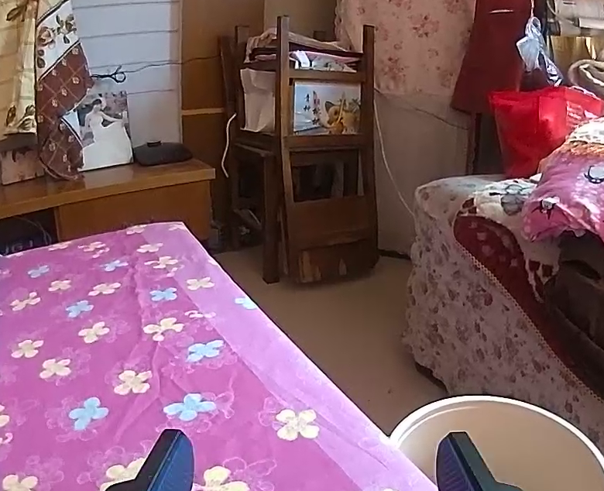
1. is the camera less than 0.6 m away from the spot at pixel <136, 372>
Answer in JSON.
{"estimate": true}
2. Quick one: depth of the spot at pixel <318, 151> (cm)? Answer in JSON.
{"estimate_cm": 163.5}
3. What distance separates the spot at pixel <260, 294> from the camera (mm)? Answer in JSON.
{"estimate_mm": 1622}
